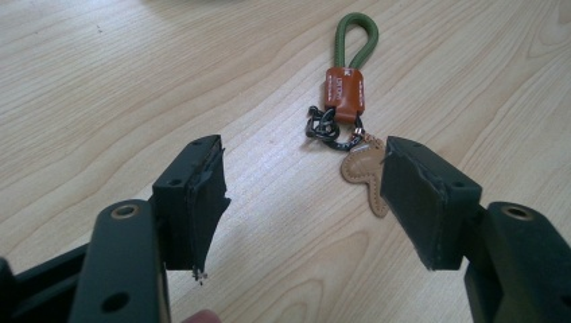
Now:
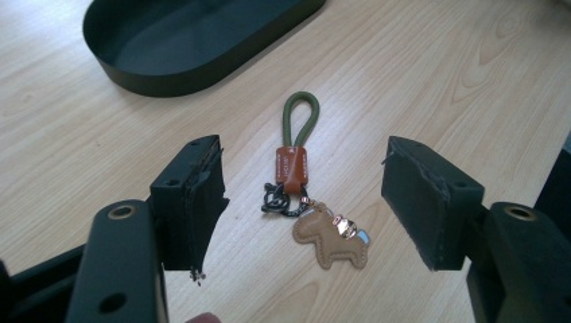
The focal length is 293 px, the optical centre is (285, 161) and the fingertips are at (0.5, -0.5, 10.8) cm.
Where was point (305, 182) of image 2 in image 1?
[360, 110]
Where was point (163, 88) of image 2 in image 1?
out of view
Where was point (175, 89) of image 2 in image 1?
out of view
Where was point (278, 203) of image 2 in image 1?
[325, 131]
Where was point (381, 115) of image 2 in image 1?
[448, 56]
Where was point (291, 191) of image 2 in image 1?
[343, 119]
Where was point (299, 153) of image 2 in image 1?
[355, 78]
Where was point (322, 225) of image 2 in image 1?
[378, 164]
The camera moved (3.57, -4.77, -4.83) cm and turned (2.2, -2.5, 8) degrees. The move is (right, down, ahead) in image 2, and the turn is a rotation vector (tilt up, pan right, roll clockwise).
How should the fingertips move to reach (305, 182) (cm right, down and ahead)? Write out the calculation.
Same point in image 1: (360, 110)
Lens distortion: small
With the camera's turn undone = (360, 110) rotated by (-2.2, 2.5, -8) degrees = (366, 110)
Parallax in y = 110 - 182 = -72 px
Pixels from centre = 110 - 161 = -51 px
Depth = (focal length * move down - pixels from centre * move ahead) / parallax = (293 * (-4.77) - (-51) * (-4.83)) / (-72) = (-1397.61 - 246.33) / (-72) = -1643.94 / (-72) = 22.8 cm
Right of the camera = (x - centre x) * depth / focal length = (305 - 285) * 22.8 / 293 = 1.6 cm
Down from the camera = (y - centre y) * depth / focal length = (182 - 161) * 22.8 / 293 = 1.6 cm
Offset = (right, down, depth) - fingertips = (1.6, 1.6, 22.8) - (0.5, -0.5, 10.8) = (1.1, 2.1, 12.0) cm
If I closed now, would that point be between the fingertips? no
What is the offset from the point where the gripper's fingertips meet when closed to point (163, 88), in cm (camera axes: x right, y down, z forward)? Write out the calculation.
Same point in image 1: out of view, so can't triangulate
Estimated depth ~ 26.3 cm
Right of the camera ~ -11.0 cm
Down from the camera ~ -6.7 cm
Offset = (right, down, depth) - fingertips = (-11.0, -6.7, 26.3) - (0.5, -0.5, 10.8) = (-11.5, -6.2, 15.5) cm
If I closed now, would that point be between the fingertips? no
